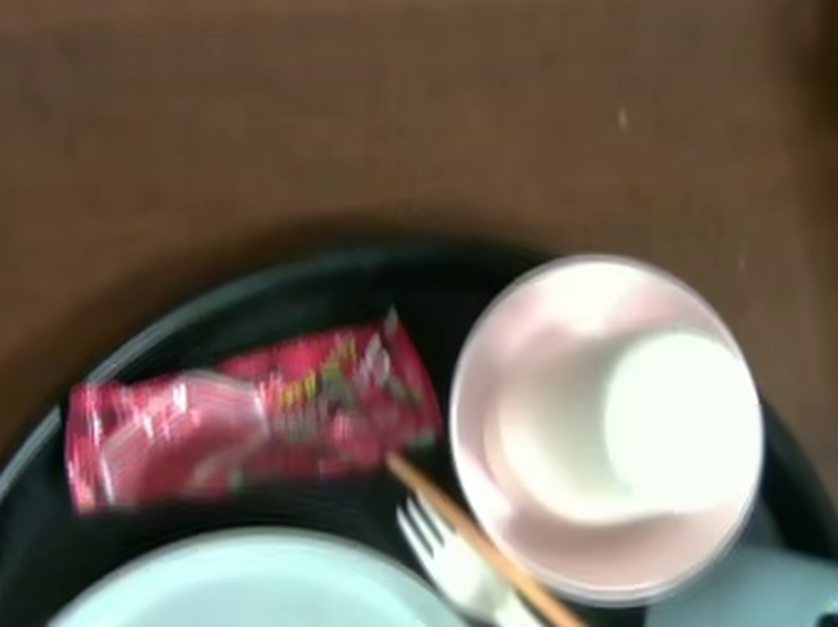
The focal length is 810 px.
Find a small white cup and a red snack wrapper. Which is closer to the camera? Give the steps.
Small white cup: at (673, 412), depth ≈ 25.0 cm
Red snack wrapper: at (251, 412), depth ≈ 29.1 cm
Compare the depths: 25.0 < 29.1
Closer to the camera: small white cup
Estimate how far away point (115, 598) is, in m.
0.275
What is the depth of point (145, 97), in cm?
32.0
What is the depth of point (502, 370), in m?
0.279
